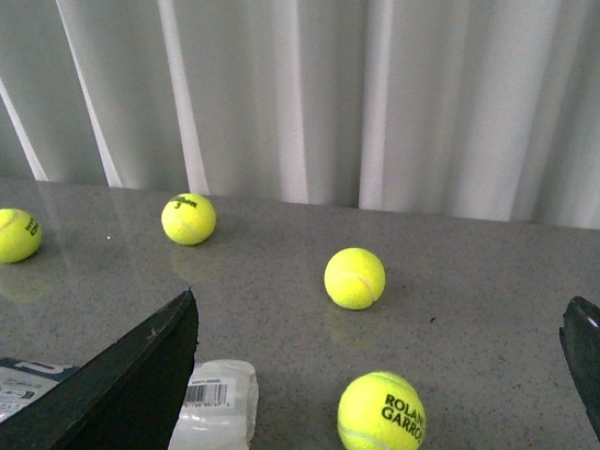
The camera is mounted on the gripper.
Relative to the gripper, how far over to the left or right is the tennis ball seen at x=382, y=419, in cm?
Right: 2.3 centimeters.

Would moving the gripper 7.7 centimeters in its pointing direction leave it still before the tennis ball seen at x=382, y=419?
Yes.

To aim at the tennis ball seen at x=382, y=419, must I shift up or down in what my camera sees?
Down.

